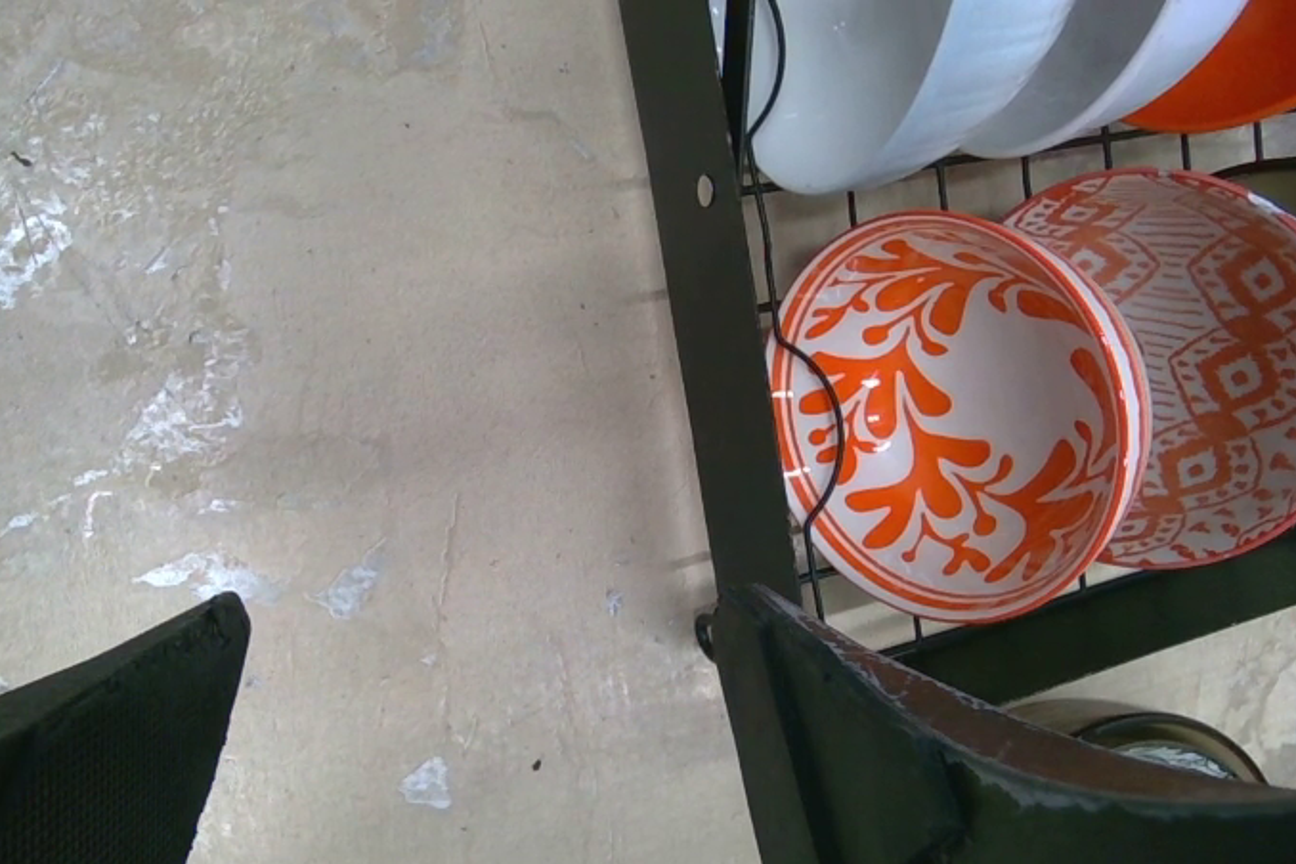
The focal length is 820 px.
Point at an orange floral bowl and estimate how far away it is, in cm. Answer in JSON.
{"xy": [962, 335], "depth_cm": 25.2}
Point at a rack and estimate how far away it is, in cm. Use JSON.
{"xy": [1119, 620], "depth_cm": 26.6}
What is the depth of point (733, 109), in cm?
21.6
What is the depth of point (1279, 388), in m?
0.217
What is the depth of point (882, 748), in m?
0.092
